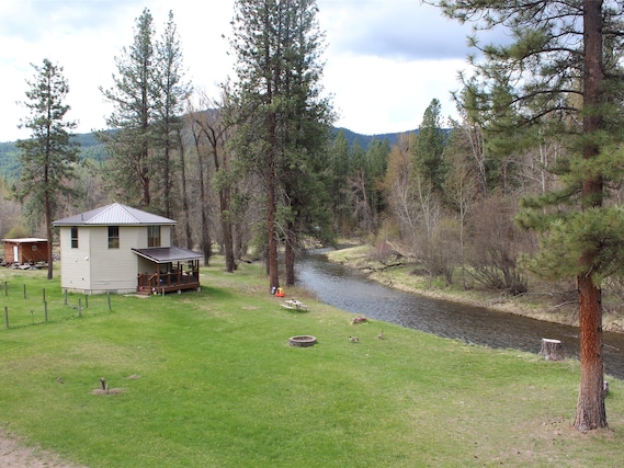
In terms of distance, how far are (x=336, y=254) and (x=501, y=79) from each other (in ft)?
155

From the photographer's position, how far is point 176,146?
119ft

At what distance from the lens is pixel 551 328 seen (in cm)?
2224

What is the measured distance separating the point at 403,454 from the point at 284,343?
7991 millimetres

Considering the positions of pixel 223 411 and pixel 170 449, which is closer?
pixel 170 449

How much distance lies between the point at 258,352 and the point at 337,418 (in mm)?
5332

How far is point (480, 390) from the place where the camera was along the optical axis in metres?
12.2

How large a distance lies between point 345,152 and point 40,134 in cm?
5433

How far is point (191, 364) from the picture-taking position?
13.7 meters

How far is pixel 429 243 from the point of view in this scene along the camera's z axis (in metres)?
34.0

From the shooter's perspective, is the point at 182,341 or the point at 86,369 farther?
the point at 182,341

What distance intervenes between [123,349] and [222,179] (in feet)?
46.6

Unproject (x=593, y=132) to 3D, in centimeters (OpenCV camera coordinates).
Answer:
(525, -190, 847)

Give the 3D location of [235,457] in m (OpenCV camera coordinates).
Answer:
(-1.41, 4.12, 8.52)

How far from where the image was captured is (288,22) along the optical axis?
26287 mm

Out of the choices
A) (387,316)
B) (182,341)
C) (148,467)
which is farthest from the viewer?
(387,316)

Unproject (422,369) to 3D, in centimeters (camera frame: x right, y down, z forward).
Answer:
(334, 410, 1381)

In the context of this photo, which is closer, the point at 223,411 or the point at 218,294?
the point at 223,411

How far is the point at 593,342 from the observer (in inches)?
355

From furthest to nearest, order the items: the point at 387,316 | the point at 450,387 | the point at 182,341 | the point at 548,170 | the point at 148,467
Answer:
the point at 387,316 → the point at 182,341 → the point at 450,387 → the point at 548,170 → the point at 148,467

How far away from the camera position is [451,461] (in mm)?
8296

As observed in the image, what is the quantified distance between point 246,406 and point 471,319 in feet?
55.4

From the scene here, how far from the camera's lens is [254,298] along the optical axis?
82.4 feet
